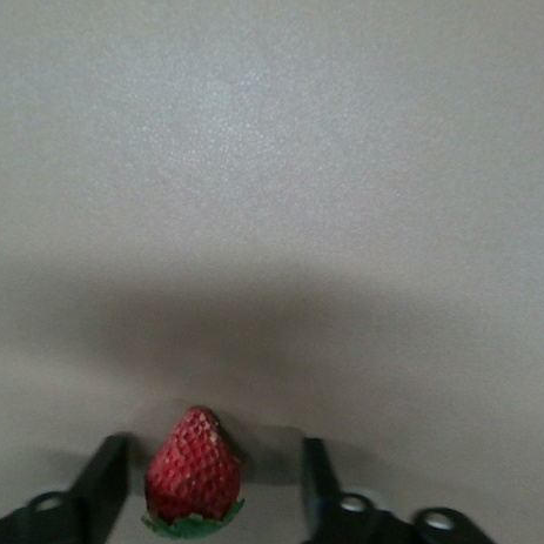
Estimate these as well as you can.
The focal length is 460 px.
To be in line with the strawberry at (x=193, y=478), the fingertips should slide 0.004 m left.
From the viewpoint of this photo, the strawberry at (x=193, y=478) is 0.132 m away.
